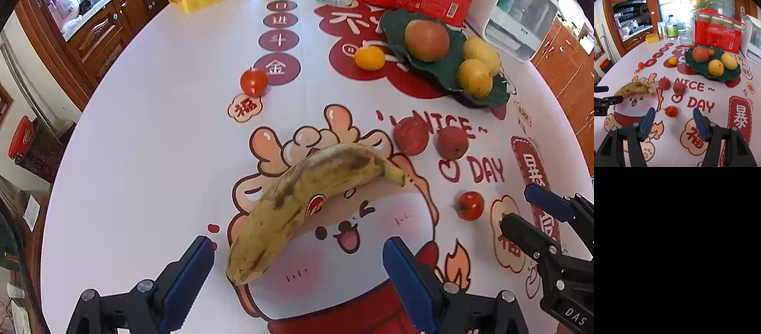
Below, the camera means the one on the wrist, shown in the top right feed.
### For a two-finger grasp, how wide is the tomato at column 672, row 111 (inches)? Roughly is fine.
1 in

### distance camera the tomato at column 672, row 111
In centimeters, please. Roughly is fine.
17 cm

